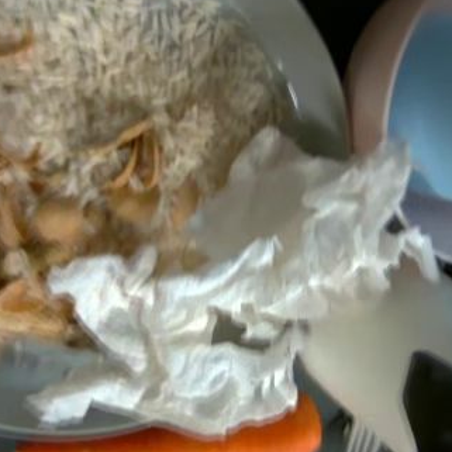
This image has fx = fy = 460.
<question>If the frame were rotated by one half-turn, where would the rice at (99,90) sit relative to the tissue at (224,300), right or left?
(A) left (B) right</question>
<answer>(B)</answer>
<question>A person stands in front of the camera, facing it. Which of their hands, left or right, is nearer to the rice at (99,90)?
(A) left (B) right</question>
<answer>(B)</answer>
